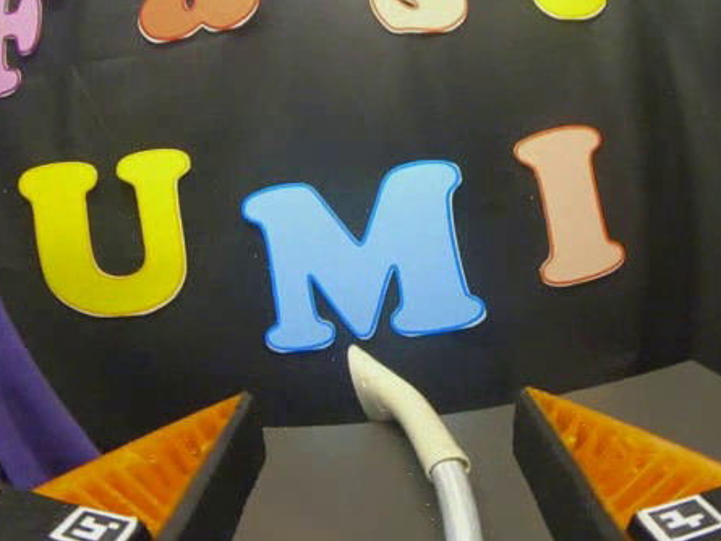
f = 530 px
How far is point (x=517, y=483) from me, looking through this camera (inches)? Round it. Answer in JSON.
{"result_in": 16}
I'm wondering how far point (x=305, y=5) is from point (x=517, y=483). In inches, please. Round it. Answer in JSON.
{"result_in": 34}
Who's farther from the camera here, point (x=345, y=426) or point (x=415, y=272)? Answer in JSON.
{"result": "point (x=415, y=272)"}
What's the range from the camera to point (x=469, y=54) (inches)? Round it. Answer in JSON.
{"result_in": 31}
i need the depth for point (x=311, y=306)
In inches, please. Round it. Answer in JSON.
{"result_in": 34}
Could you tell me how far apart point (x=344, y=525) and point (x=415, y=272) really are (inches)? Round it. Answer in JSON.
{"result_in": 21}
What is the depth value of point (x=305, y=5) (inches)? Round it. Answer in JSON.
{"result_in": 31}
What's the range from the camera to point (x=344, y=525) (inches)? Round it. Answer in JSON.
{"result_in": 15}
